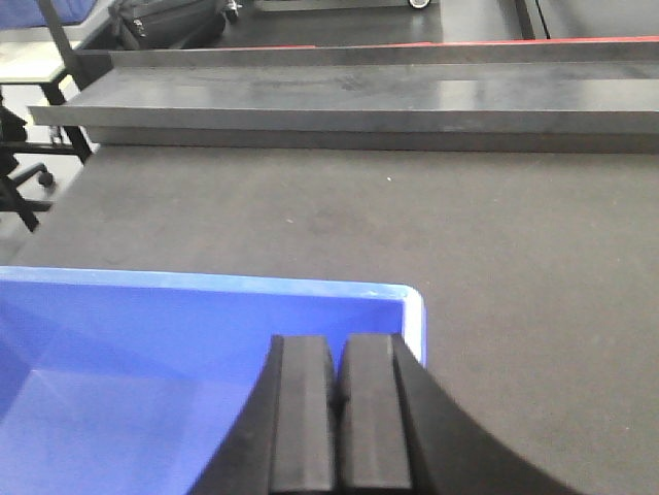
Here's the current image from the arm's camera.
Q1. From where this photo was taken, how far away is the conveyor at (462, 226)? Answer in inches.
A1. Roughly 29.1 inches.

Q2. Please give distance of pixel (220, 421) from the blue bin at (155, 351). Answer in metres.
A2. Looks like 0.099 metres.

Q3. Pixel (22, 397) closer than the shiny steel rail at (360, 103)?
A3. Yes.

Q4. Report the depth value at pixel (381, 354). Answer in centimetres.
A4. I'd say 10.2 centimetres.

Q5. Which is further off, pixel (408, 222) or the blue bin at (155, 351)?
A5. Pixel (408, 222) sits farther back.

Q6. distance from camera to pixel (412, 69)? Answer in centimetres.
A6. 97.9 centimetres, roughly.

